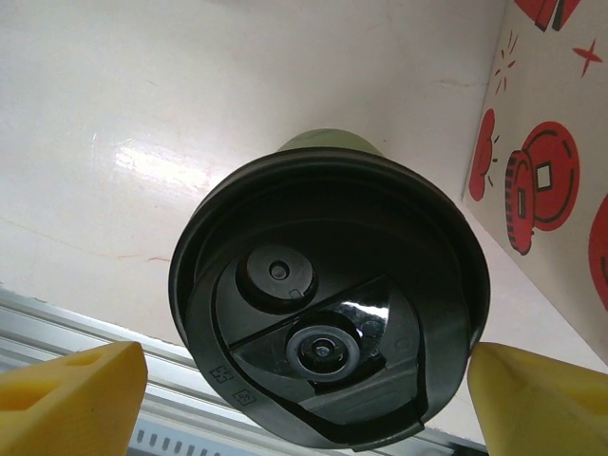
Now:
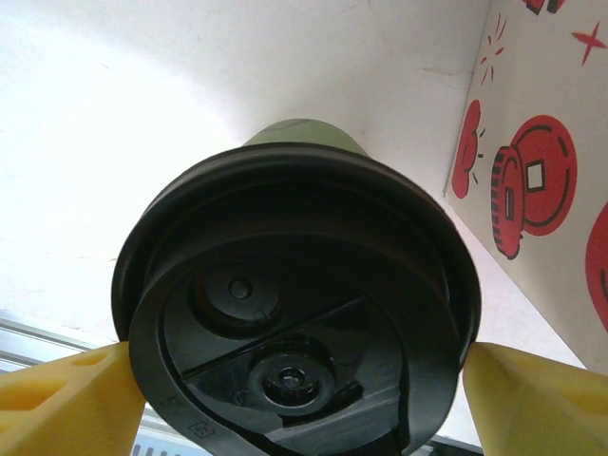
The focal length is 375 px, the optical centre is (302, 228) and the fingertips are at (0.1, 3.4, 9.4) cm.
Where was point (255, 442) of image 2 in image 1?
[291, 409]
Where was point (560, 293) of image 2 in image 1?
[568, 282]
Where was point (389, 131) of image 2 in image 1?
[409, 139]
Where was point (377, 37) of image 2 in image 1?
[398, 53]
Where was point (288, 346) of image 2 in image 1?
[320, 319]
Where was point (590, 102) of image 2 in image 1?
[589, 109]
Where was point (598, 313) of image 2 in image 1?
[601, 296]
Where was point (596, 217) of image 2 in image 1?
[596, 210]
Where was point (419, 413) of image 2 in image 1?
[435, 382]
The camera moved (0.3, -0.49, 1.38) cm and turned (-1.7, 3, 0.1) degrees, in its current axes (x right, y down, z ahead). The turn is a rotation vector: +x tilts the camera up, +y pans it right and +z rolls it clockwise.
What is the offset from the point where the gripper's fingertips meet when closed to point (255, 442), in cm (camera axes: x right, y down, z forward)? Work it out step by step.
Match in image 1: (291, 409)
Lens distortion: small
Corrected for the turn = (291, 409) rotated by (1.7, -3, -0.1) degrees = (272, 396)
Shift in y = 396 − 442 = -46 px
Pixels from centre = 396 − 228 = 168 px
Depth = (focal length × move down − pixels from centre × move ahead) / shift = (375 × (-0.49) − 168 × 1.38) / (-46) = (-183.75 − 231.84) / (-46) = -415.59 / (-46) = 9.0 cm
Right of the camera = (x − centre x) × depth / focal length = (255 − 302) × 9.0 / 375 = -1.1 cm
Down from the camera = (y − centre y) × depth / focal length = (442 − 228) × 9.0 / 375 = 5.1 cm
Offset = (right, down, depth) − fingertips = (-1.1, 5.1, 9.0) − (0.1, 3.4, 9.4) = (-1.2, 1.7, -0.4) cm
If I closed now, would that point be between the fingertips? maybe
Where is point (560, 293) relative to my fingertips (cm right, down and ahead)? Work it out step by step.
Match in image 1: (568, 282)
Lens distortion: small
Corrected for the turn = (568, 282) rotated by (1.7, -3, -0.1) degrees = (539, 269)
Shift in y = 269 − 293 = -24 px
Pixels from centre = 269 − 228 = 41 px
Depth = (focal length × move down − pixels from centre × move ahead) / shift = (375 × (-0.49) − 41 × 1.38) / (-24) = (-183.75 − 56.58) / (-24) = -240.33 / (-24) = 10.0 cm
Right of the camera = (x − centre x) × depth / focal length = (560 − 302) × 10.0 / 375 = 6.9 cm
Down from the camera = (y − centre y) × depth / focal length = (293 − 228) × 10.0 / 375 = 1.7 cm
Offset = (right, down, depth) − fingertips = (6.9, 1.7, 10.0) − (0.1, 3.4, 9.4) = (6.8, -1.7, 0.6) cm
If I closed now, would that point be between the fingertips? no
